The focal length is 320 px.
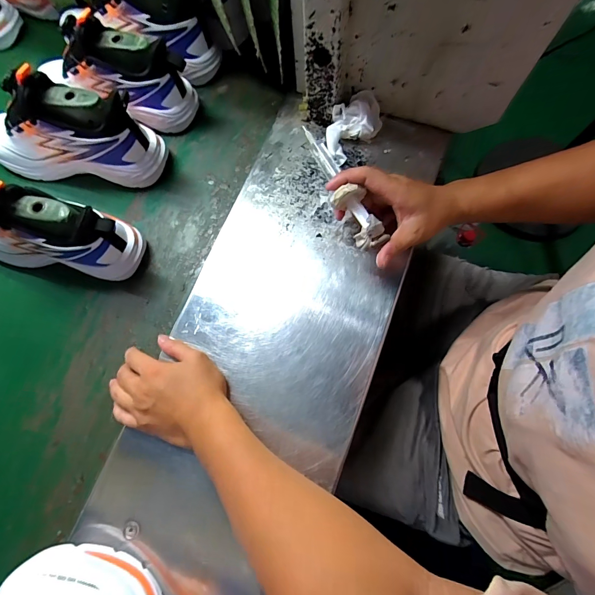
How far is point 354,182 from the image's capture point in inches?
12.99

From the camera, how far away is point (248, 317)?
1.256ft

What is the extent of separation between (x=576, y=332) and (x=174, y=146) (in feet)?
1.730

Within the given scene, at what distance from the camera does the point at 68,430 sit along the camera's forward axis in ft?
1.272

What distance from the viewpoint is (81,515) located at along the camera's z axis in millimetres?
345

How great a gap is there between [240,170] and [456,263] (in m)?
0.400

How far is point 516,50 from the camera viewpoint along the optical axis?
31.6cm

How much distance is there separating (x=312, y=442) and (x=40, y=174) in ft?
1.745

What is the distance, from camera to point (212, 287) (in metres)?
0.397

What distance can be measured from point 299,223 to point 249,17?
9.68 inches

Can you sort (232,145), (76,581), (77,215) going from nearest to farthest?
(76,581) < (77,215) < (232,145)

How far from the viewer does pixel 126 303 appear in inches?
16.86

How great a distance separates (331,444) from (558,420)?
199 millimetres

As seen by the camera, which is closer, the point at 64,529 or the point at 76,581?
the point at 76,581

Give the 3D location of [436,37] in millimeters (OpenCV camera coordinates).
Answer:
(143, -267, 331)

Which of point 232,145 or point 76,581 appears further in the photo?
point 232,145

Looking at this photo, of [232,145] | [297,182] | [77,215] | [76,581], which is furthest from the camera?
[232,145]

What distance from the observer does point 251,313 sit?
1.259 ft

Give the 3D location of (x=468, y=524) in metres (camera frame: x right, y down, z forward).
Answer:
(0.216, 0.286, 0.406)

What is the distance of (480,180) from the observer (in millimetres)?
359

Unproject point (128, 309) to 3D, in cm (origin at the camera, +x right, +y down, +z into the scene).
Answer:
(-22.4, 1.6, 42.6)

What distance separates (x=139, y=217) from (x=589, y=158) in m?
0.536
